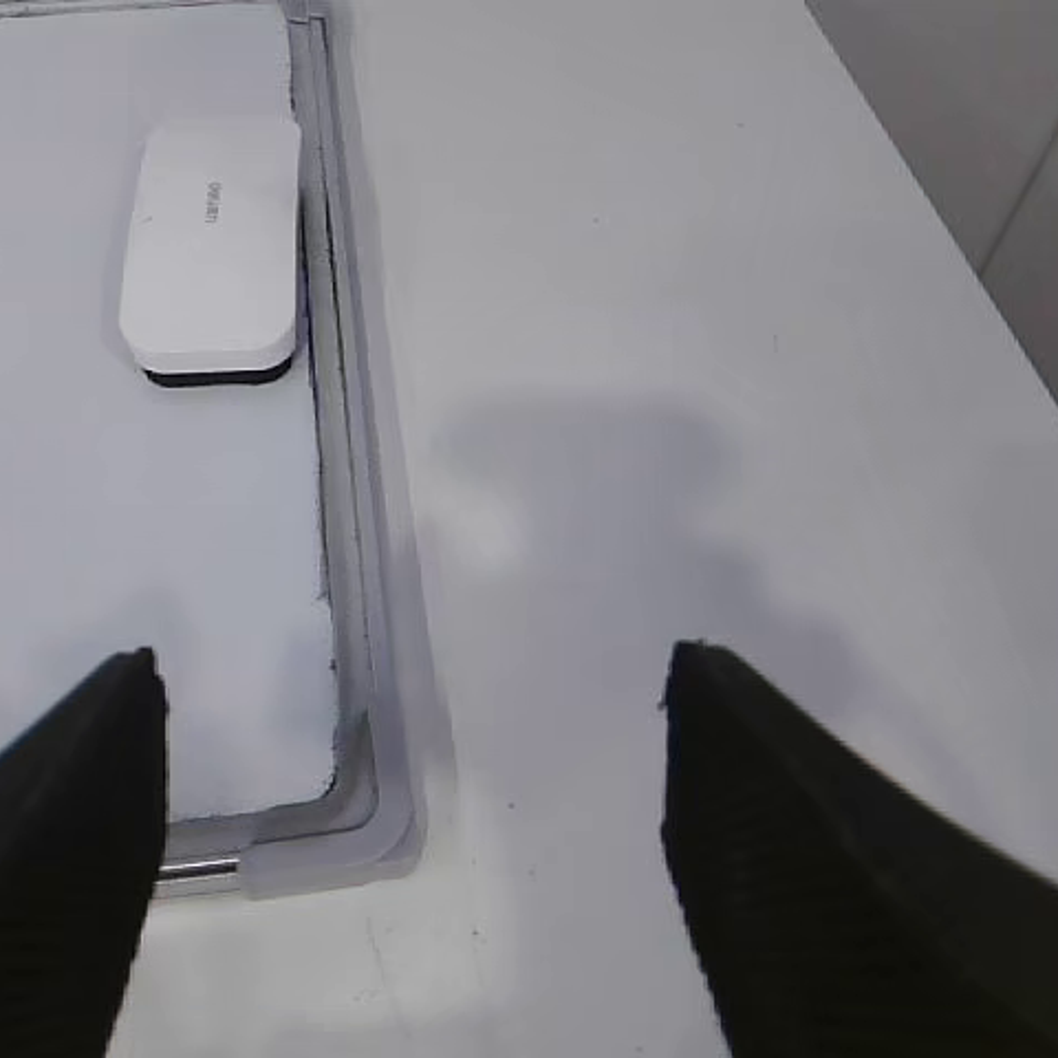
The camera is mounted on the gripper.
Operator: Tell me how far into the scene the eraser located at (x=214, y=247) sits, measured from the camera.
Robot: About 0.390 metres.
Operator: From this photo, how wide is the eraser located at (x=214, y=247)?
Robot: About 0.062 metres.
